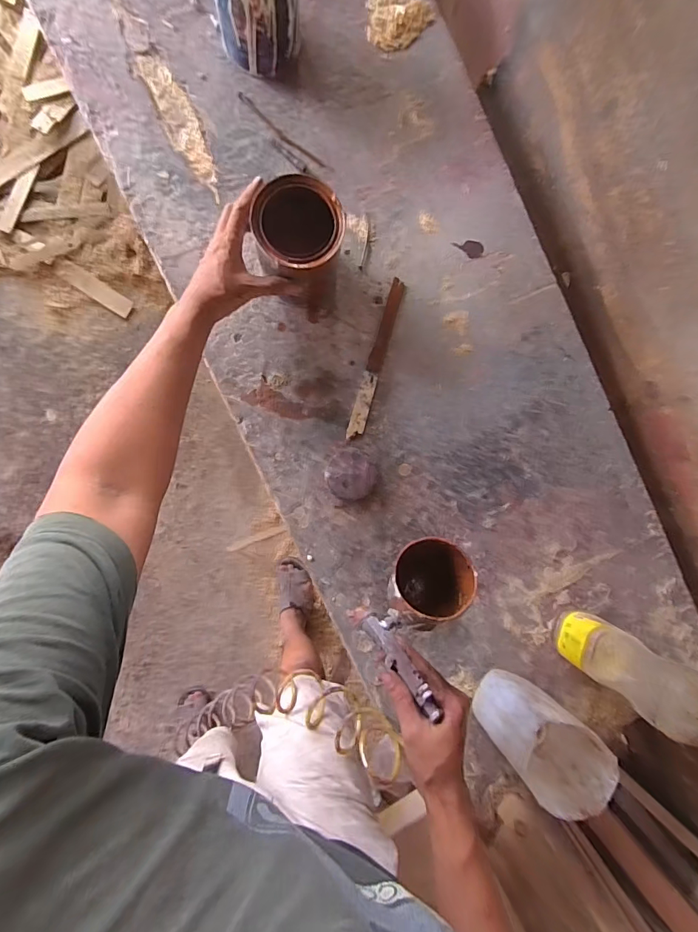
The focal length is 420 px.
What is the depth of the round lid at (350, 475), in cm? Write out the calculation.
Edges: (347, 446), (347, 503)
Actual size ≈ 8.4 cm
Size in pixels = 503 − 446 = 57 px
Distance from the camera = focal length × actual size / size in pixels = 420 × 8.4 / 57 = 61.9 cm
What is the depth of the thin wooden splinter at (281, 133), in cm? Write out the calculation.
Edges: (237, 92), (327, 169)
Actual size ≈ 17.2 cm
Size in pixels = √((327 − 237)² + (169 − 92)²) = 118 px
Distance from the camera = focal length × actual size / size in pixels = 420 × 17.2 / 118 = 61.2 cm
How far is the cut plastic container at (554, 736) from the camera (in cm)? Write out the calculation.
Edges: (483, 676), (604, 809)
Actual size ≈ 25.3 cm
Size in pixels = √((604 − 483)² + (809 − 676)²) = 180 px
Distance from the camera = focal length × actual size / size in pixels = 420 × 25.3 / 180 = 59.0 cm
